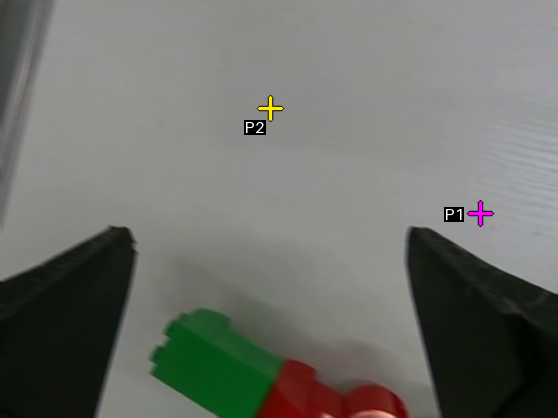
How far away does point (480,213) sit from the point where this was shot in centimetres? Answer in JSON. {"value_cm": 28.7}
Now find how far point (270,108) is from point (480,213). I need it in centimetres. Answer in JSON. {"value_cm": 13.8}
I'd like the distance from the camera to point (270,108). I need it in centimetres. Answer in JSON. {"value_cm": 32.0}
